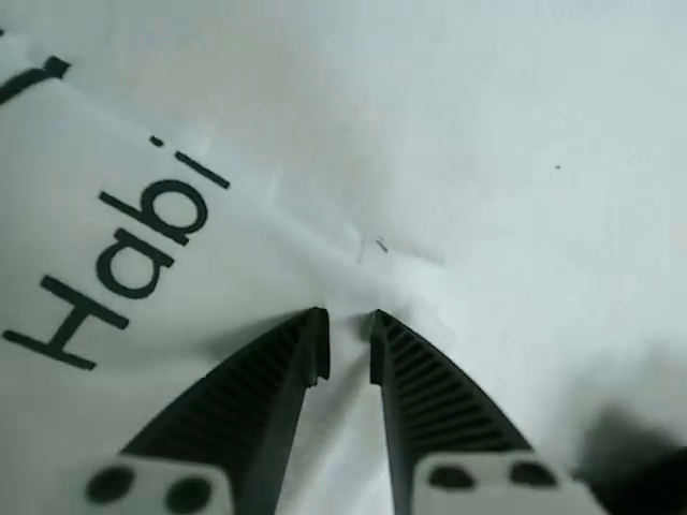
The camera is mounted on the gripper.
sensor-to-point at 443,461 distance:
78 millimeters
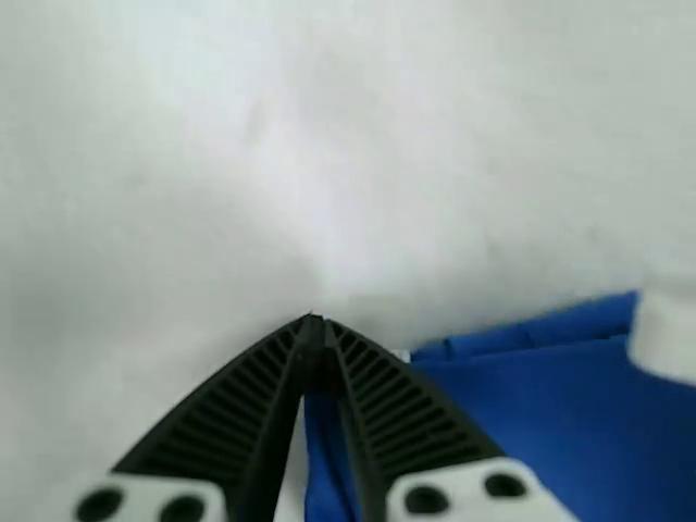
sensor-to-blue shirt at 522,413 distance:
128 millimeters
